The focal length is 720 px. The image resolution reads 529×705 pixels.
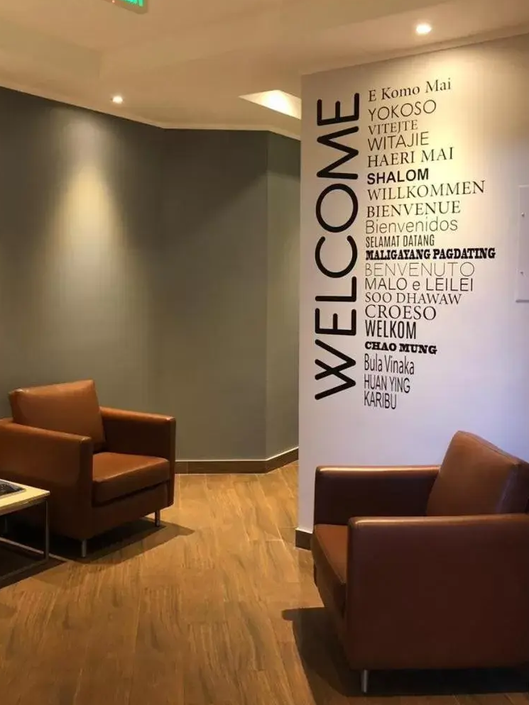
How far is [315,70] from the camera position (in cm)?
390

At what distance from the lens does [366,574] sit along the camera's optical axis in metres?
2.64

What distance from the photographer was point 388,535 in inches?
104

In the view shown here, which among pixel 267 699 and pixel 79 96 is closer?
pixel 267 699

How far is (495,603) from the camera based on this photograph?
268 cm

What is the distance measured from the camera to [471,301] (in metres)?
3.50

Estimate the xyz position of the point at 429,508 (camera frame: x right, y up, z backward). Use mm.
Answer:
(728, -684, -3236)

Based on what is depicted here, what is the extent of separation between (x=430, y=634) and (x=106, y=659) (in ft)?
4.21

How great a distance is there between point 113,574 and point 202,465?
6.29 ft

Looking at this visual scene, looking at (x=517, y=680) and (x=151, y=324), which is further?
(x=151, y=324)

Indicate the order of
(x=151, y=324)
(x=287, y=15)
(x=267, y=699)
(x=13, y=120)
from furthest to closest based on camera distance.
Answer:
(x=151, y=324) → (x=13, y=120) → (x=287, y=15) → (x=267, y=699)

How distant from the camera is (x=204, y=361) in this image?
558cm

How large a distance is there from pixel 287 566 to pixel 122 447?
132 centimetres

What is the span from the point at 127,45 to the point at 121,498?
2564mm

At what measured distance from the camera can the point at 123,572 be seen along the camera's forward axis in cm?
380

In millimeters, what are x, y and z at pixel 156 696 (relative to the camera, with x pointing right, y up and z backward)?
(-398, -1261, -2705)

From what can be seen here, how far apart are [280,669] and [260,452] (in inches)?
111

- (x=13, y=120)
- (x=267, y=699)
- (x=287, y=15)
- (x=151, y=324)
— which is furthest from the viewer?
(x=151, y=324)

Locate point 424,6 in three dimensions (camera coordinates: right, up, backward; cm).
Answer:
(68, 148, -303)

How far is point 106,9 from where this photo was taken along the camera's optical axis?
3.42m

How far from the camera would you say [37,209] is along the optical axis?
4505 mm

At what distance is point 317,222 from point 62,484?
199 cm

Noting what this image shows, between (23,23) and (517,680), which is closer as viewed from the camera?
(517,680)
